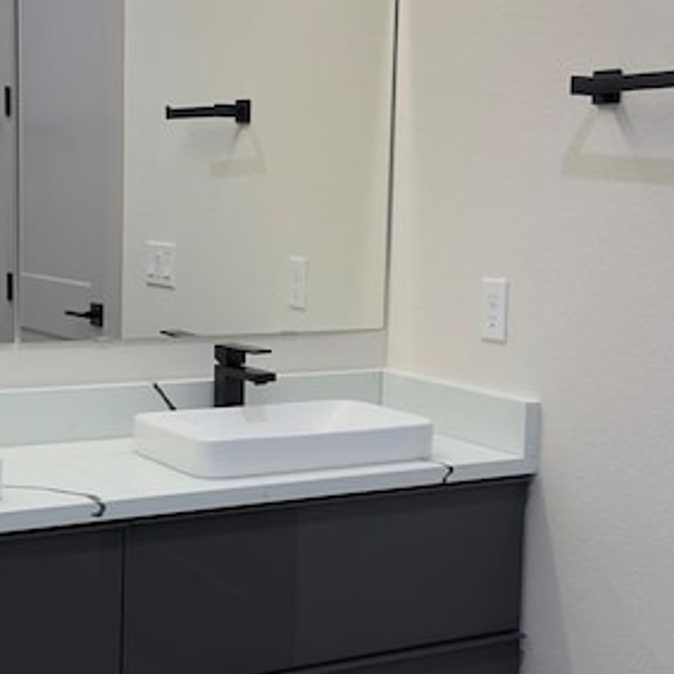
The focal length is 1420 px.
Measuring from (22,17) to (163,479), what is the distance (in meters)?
0.84

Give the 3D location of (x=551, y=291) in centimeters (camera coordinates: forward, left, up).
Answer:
(241, -36, 8)

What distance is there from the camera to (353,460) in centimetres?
233

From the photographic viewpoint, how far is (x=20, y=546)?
6.49ft

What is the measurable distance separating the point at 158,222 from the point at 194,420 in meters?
0.39

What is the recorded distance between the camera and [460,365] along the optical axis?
8.69 feet

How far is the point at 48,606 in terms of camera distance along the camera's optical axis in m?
2.01

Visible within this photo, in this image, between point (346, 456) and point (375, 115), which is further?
point (375, 115)

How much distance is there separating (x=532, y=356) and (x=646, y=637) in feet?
1.66

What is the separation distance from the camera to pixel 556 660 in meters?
2.45

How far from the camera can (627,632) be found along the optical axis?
2.31 m

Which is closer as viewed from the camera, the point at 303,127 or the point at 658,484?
the point at 658,484

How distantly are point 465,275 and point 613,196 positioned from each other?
405 mm

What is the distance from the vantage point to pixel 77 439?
2.49 m

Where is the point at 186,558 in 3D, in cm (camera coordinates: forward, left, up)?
(213, 23, -33)

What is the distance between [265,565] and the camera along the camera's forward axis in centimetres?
221

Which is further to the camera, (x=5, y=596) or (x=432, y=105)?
(x=432, y=105)

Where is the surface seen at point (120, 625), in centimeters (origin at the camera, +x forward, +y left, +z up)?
(207, 32, -42)

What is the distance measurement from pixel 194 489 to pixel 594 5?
100 cm

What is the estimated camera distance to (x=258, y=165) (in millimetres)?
2707

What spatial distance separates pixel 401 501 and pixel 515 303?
0.42 m
